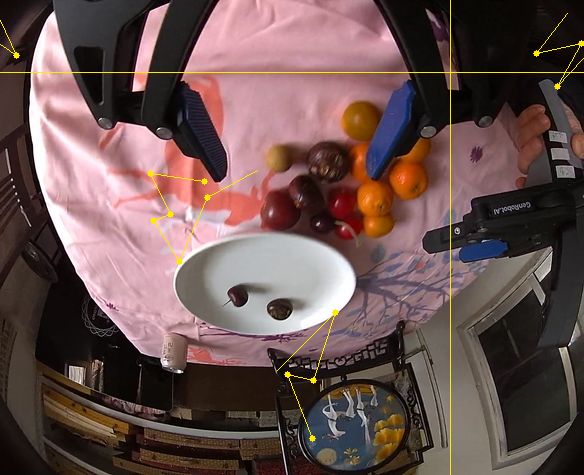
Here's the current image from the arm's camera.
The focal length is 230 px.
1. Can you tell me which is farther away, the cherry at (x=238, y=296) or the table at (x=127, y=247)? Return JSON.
{"estimate": "cherry"}
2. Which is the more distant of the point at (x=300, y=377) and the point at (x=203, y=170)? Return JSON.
{"estimate": "point at (x=300, y=377)"}
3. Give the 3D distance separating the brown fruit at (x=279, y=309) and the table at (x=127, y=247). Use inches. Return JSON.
{"estimate_in": 10}
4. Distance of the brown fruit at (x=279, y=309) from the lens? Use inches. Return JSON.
{"estimate_in": 14}
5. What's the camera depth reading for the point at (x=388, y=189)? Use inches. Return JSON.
{"estimate_in": 8}
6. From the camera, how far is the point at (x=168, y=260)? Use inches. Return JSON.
{"estimate_in": 11}
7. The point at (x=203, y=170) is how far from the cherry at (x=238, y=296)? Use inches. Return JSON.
{"estimate_in": 8}
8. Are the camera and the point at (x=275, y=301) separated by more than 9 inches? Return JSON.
{"estimate": true}
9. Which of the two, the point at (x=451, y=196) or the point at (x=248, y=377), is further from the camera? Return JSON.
{"estimate": "point at (x=248, y=377)"}
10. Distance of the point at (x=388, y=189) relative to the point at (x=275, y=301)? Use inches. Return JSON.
{"estimate_in": 10}
